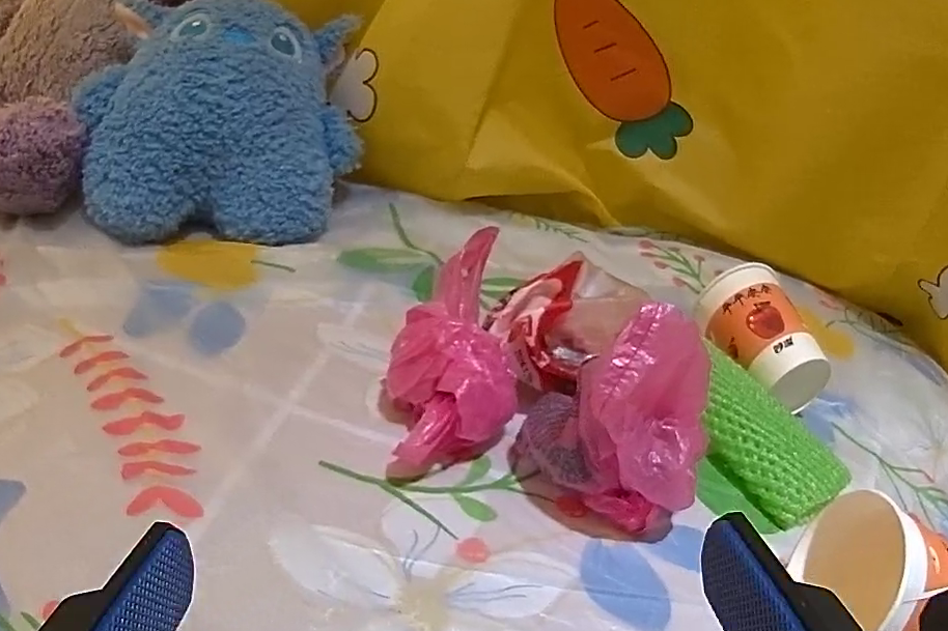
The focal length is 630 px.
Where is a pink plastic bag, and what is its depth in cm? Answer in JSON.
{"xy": [452, 382], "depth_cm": 25.1}
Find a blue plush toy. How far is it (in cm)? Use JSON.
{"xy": [222, 131], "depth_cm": 35.5}
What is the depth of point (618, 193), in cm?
51.9
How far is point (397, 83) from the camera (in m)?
0.410
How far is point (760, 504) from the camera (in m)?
0.279
